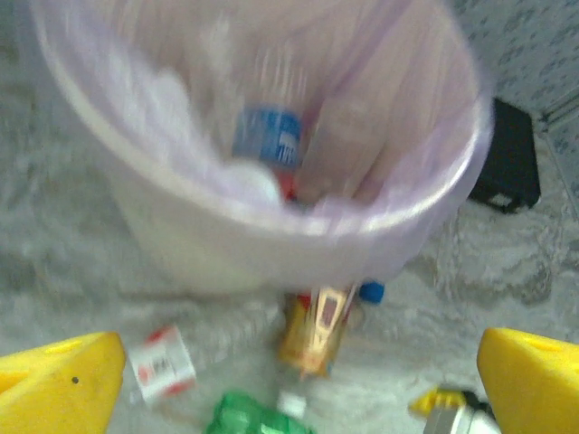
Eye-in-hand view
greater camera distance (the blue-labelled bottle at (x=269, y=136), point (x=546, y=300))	point (x=546, y=300)
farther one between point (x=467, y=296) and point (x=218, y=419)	point (x=467, y=296)
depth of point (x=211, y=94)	13 inches
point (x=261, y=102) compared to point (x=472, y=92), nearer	point (x=472, y=92)
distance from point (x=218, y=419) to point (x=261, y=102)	12 inches
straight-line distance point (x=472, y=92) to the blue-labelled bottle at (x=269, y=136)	6 inches
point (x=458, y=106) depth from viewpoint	9 inches
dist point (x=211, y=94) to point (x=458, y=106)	9 inches
